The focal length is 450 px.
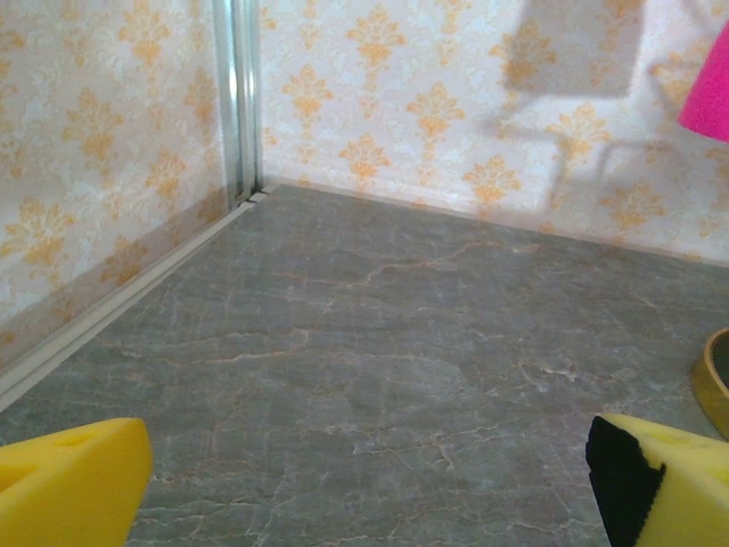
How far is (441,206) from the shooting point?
0.509 m

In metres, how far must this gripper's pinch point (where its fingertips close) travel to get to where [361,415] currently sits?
0.159

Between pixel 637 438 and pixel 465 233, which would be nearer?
pixel 637 438

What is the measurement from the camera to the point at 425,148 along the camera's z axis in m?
0.484

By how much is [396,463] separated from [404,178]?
350mm

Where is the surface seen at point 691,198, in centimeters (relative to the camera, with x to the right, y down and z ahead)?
(32.3, -7.4, 43.1)

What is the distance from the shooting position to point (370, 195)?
0.524 m

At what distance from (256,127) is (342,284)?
269mm

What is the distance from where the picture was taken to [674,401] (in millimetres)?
274

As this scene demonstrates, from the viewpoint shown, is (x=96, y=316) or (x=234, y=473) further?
(x=96, y=316)

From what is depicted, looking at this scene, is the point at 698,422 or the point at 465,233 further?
the point at 465,233

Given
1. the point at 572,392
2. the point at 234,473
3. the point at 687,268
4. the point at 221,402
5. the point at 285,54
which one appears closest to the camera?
the point at 234,473

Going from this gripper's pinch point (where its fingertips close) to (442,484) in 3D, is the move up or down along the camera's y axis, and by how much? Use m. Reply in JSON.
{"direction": "down", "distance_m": 0.067}

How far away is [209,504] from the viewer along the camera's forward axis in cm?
19.8

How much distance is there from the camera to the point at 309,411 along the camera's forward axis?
0.246 meters

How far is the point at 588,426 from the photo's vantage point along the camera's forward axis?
0.828 feet

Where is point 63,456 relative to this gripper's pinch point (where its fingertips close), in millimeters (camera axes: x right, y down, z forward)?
(-52, -4, -18)

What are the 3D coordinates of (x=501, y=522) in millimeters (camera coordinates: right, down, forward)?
(65, 112, 202)

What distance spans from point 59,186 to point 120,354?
14.8 centimetres

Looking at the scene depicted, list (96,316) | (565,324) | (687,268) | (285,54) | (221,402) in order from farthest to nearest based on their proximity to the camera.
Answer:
(285,54), (687,268), (565,324), (96,316), (221,402)

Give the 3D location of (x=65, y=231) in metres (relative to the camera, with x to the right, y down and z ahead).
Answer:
(-0.225, -0.033, 0.341)

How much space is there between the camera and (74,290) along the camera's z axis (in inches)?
14.22

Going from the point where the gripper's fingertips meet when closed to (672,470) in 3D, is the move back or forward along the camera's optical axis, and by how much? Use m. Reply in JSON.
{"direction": "back", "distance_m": 0.026}

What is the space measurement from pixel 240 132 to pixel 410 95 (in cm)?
19.8

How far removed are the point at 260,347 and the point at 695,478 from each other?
250 millimetres

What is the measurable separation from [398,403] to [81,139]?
30.3 centimetres

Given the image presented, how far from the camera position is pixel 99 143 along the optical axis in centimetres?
35.3
